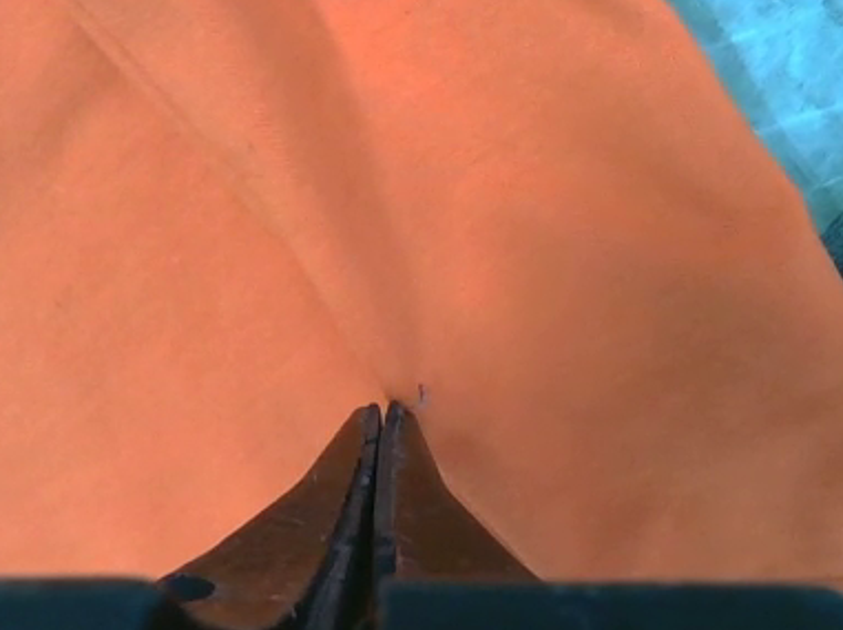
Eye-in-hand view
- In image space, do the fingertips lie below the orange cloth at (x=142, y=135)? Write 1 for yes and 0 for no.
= 1
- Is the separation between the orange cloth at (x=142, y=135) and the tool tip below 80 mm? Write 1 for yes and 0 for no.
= 1
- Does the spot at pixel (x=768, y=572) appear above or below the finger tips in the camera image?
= below
